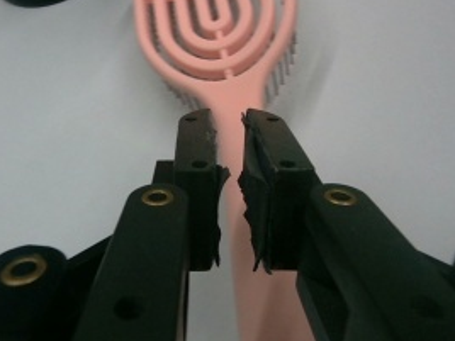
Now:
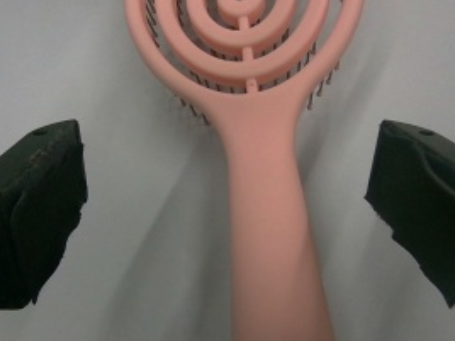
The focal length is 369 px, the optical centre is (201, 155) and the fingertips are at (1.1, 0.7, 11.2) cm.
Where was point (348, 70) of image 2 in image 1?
[305, 66]
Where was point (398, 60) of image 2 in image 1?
[340, 59]
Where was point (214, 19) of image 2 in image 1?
[199, 35]
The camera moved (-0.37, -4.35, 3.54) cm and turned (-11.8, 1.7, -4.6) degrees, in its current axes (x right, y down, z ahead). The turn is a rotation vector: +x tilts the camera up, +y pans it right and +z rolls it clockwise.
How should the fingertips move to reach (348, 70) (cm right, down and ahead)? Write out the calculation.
Match in image 1: (305, 66)
Lens distortion: small
With the camera's turn undone = (305, 66) rotated by (11.8, -1.7, 4.6) degrees = (311, -10)
Disparity in y = -10 − 70 = -80 px
Pixels from centre = -10 − 155 = -165 px
Depth = (focal length × move down − pixels from centre × move ahead) ÷ disparity = (369 × (-4.35) − (-165) × 3.54) ÷ (-80) = (-1605.15 − (-584.1)) ÷ (-80) = -1021.05 ÷ (-80) = 12.8 cm
Right of the camera = (x − centre x) × depth ÷ focal length = (348 − 201) × 12.8 ÷ 369 = 5.1 cm
Down from the camera = (y − centre y) × depth ÷ focal length = (70 − 155) × 12.8 ÷ 369 = -2.9 cm
From the fingertips = (right, down, depth) − fingertips = (5.1, -2.9, 12.8) − (1.1, 0.7, 11.2) = (4.0, -3.6, 1.6) cm
Is that point where the fingertips would close? no
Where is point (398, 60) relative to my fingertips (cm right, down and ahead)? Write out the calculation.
Match in image 1: (340, 59)
Lens distortion: small
With the camera's turn undone = (340, 59) rotated by (11.8, -1.7, 4.6) degrees = (348, -14)
Disparity in y = -14 − 60 = -74 px
Pixels from centre = -14 − 155 = -169 px
Depth = (focal length × move down − pixels from centre × move ahead) ÷ disparity = (369 × (-4.35) − (-169) × 3.54) ÷ (-74) = (-1605.15 − (-598.26)) ÷ (-74) = -1006.89 ÷ (-74) = 13.6 cm
Right of the camera = (x − centre x) × depth ÷ focal length = (398 − 201) × 13.6 ÷ 369 = 7.3 cm
Down from the camera = (y − centre y) × depth ÷ focal length = (60 − 155) × 13.6 ÷ 369 = -3.5 cm
From the fingertips = (right, down, depth) − fingertips = (7.3, -3.5, 13.6) − (1.1, 0.7, 11.2) = (6.2, -4.2, 2.4) cm
Is that point where the fingertips would close? no
